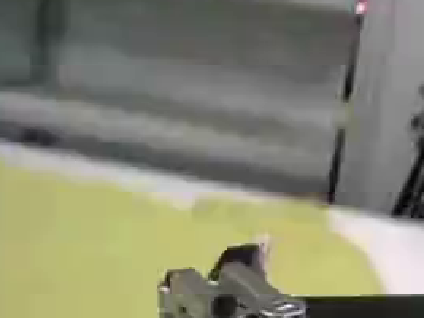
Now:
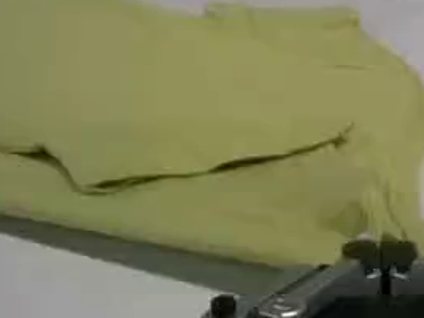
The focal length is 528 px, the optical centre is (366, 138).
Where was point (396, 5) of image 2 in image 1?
[322, 219]
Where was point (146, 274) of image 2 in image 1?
out of view
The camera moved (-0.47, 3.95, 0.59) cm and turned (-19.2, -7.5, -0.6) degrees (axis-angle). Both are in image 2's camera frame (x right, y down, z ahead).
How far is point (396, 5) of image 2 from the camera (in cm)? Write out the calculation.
Same point in image 1: (322, 219)
Lens distortion: small
Corrected for the turn = (322, 219) rotated by (19.2, 7.5, 0.6) degrees = (392, 40)
Shift in y = 40 − 5 = 35 px
Pixels from centre = 40 − 138 = -98 px
Depth = (focal length × move down − pixels from centre × move ahead) ÷ shift = (528 × 3.95 − (-98) × 0.59) ÷ 35 = (2085.6 − (-57.82)) ÷ 35 = 2143.42 ÷ 35 = 61.2 cm
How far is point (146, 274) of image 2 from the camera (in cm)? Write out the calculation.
Same point in image 1: out of view, so can't triangulate
Depth by eye ≈ 23.8 cm
